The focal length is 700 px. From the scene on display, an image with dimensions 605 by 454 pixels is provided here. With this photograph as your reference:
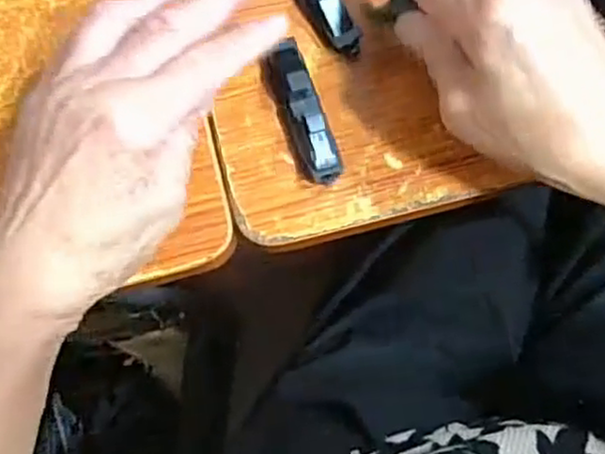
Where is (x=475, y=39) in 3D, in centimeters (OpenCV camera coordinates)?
(6.9, -7.4, 26.6)

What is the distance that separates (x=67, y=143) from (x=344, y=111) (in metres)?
0.135

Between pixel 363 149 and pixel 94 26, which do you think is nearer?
pixel 94 26

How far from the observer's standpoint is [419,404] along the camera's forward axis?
44.5 centimetres

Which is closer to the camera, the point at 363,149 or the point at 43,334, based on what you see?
the point at 43,334

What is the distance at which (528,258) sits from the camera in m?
0.483

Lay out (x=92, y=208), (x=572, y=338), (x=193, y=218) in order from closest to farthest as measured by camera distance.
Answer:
(x=92, y=208)
(x=193, y=218)
(x=572, y=338)

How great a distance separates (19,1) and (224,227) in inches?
6.33

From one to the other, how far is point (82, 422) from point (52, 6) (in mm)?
559

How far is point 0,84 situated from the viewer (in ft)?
1.158

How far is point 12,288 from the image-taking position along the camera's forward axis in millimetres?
281

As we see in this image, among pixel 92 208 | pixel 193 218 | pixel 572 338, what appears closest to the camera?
pixel 92 208

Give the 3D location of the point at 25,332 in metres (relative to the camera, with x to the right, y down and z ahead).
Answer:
(-0.106, 0.039, 0.282)

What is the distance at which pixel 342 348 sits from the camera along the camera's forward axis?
42.7 centimetres

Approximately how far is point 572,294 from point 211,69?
32.1 centimetres

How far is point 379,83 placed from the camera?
0.350 meters

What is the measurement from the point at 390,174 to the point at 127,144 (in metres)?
0.131

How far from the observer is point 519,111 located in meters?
0.264

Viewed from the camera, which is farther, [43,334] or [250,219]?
[250,219]

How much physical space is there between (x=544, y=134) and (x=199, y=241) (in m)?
0.164

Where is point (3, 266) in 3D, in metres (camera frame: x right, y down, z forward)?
(-0.115, 0.014, 0.281)

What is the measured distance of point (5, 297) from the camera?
281 millimetres

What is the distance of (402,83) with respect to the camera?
13.73 inches
